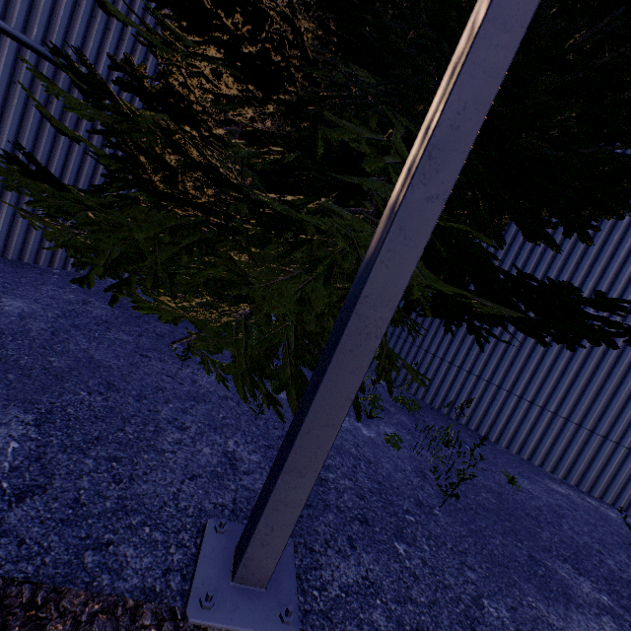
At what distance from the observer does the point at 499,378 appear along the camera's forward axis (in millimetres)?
6023

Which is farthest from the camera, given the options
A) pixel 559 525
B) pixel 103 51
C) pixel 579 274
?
pixel 579 274

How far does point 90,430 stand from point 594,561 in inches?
193

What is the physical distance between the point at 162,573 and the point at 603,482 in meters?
6.92

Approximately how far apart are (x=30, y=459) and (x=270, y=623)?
1559mm

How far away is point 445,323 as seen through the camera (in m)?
5.48

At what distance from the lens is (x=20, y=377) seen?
93.5 inches

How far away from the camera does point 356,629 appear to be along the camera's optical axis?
163 centimetres

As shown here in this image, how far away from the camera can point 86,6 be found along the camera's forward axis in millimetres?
4207

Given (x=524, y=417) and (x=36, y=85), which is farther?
(x=524, y=417)

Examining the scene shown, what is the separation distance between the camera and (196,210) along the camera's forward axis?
374cm

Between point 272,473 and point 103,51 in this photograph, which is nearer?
point 272,473

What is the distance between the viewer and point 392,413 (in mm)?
5113

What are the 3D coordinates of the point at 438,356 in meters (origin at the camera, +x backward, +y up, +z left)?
(-6.67, -0.86, -2.59)

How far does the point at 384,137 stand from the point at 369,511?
13.8 feet

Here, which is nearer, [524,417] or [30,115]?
[30,115]

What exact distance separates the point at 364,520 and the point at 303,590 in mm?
855

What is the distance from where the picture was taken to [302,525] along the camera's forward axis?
84.1 inches

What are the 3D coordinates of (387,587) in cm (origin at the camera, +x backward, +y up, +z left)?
(-195, -168, -45)

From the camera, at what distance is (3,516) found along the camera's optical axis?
1459 mm

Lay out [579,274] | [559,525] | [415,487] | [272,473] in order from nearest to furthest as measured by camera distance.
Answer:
[272,473] < [415,487] < [559,525] < [579,274]

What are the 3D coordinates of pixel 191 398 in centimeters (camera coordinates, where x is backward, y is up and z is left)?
(-307, -81, 120)

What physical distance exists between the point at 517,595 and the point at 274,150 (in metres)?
5.55
